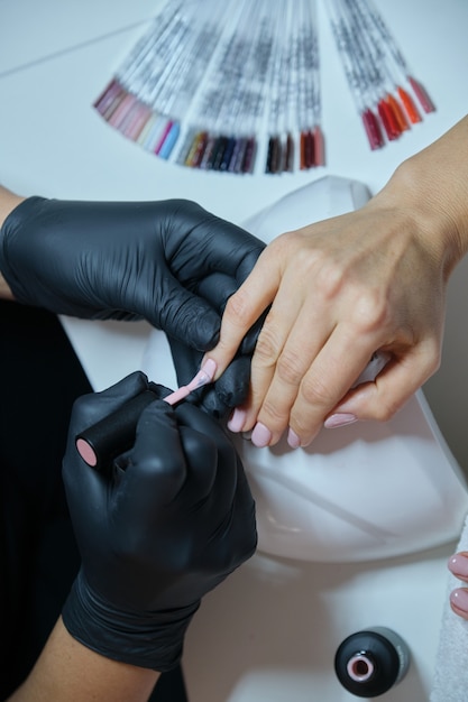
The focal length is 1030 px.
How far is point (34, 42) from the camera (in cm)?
64.8
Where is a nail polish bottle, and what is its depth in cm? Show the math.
Location: (372, 662)
Opposite edges: (339, 680), (404, 643)
Apparent size = √((404 − 339)² + (680 − 643)²) = 75 px
Real size ≈ 4.0 cm
Depth = focal length × real size / apparent size = 1030 × 4.0 / 75 = 54.9 cm
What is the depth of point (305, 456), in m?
0.528
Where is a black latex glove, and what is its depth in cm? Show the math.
Location: (153, 527)
Opposite edges: (132, 664), (166, 390)
Apparent size = √((166 − 132)² + (664 − 390)²) = 276 px
Real size ≈ 13.4 cm
Depth = focal length × real size / apparent size = 1030 × 13.4 / 276 = 50.0 cm
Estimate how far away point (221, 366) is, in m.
0.516
